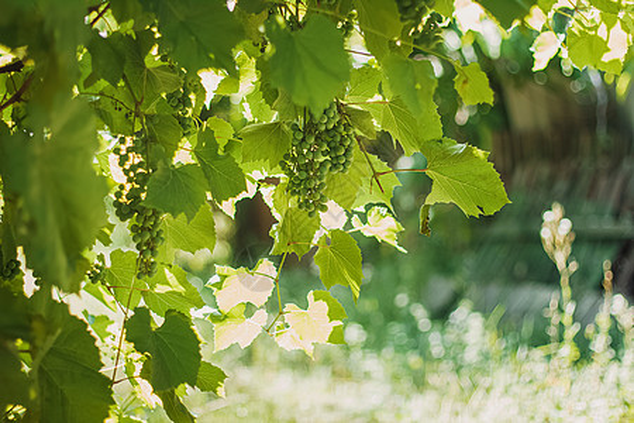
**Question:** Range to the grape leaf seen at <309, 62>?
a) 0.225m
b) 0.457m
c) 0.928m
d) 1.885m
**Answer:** c

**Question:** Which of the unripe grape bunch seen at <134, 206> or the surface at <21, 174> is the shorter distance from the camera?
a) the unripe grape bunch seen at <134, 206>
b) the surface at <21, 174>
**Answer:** b

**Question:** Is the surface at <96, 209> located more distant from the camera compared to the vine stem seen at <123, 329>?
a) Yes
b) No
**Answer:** b

